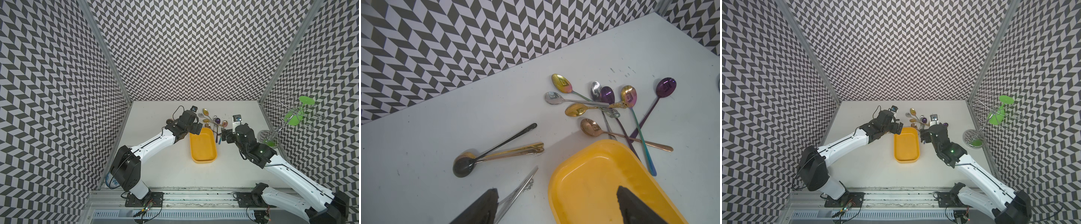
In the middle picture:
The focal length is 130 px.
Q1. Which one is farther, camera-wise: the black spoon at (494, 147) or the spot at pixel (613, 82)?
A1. the spot at pixel (613, 82)

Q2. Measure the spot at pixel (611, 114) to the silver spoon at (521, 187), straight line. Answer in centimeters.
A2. roughly 27.2 cm

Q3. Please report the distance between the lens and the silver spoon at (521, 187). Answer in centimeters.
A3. roughly 26.9 cm

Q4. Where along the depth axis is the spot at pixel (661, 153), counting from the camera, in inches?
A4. roughly 11.1 in

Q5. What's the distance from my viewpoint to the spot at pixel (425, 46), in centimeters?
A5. roughly 30.4 cm

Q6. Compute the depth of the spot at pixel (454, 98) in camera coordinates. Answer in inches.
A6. roughly 15.5 in

